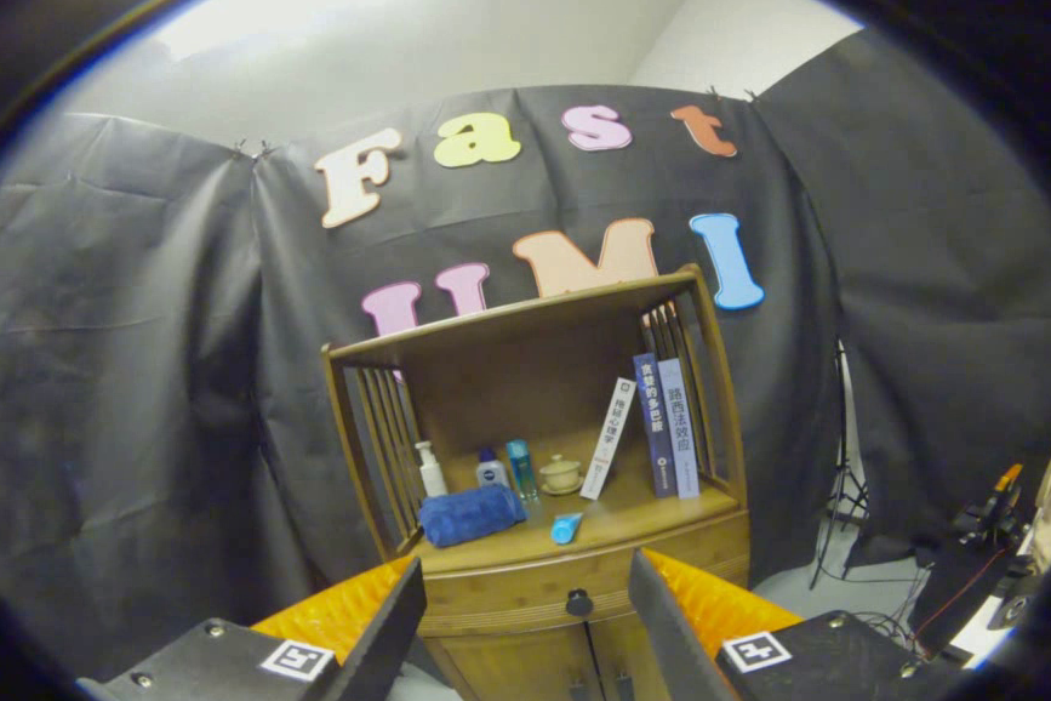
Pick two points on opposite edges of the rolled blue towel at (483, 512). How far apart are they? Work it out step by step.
Real span ≈ 17.3 cm
Edges: (420, 526), (520, 505)
Apparent span = √((520 − 420)² + (526 − 505)²) = 102 px
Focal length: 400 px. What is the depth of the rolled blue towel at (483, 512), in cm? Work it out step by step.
Distance = focal length × real span ÷ apparent span = 400 × 17.3 ÷ 102 = 67.8 cm
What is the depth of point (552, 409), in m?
0.854
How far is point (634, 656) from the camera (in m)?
0.525
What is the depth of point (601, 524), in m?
0.592
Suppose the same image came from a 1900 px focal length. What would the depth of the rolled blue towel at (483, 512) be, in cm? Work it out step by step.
Distance = focal length × real span ÷ apparent span = 1900 × 17.3 ÷ 102 = 322.3 cm
